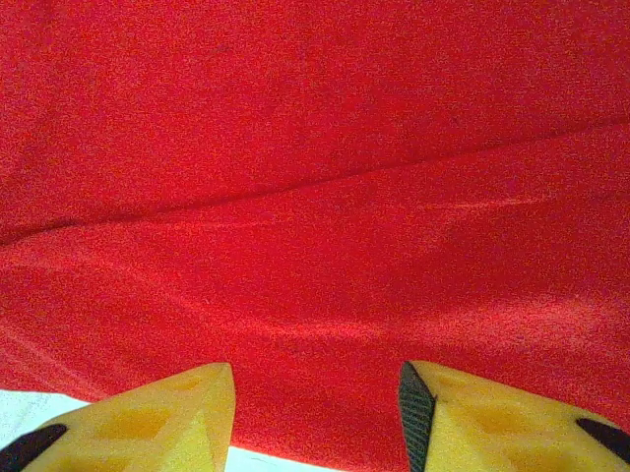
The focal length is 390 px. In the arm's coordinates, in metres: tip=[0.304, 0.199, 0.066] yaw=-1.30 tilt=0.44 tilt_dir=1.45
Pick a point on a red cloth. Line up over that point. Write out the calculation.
Red cloth: pixel (309, 194)
Spot straight below the gripper: (372, 296)
Gap right in the picture: about -0.023 m
Gap up in the picture: about 0.036 m
Picture right, in the arm's axes = (cos(yaw), sin(yaw)) = (cos(-1.30), sin(-1.30)) = (0.267, -0.964)
Picture up, in the arm's axes = (-sin(yaw), cos(yaw)) = (0.964, 0.267)
Move = gap right * picture right + gap up * picture up = -0.023 * (0.267, -0.964) + 0.036 * (0.964, 0.267) = (0.029, 0.032) m
Target = tip + move = (0.304, 0.199) + (0.029, 0.032) = (0.333, 0.231) m
Distance to move = sqrt(0.029^2 + 0.032^2) = 0.043 m
Already lined up (within 0.02 m)? 0.043 >= 0.02, so no
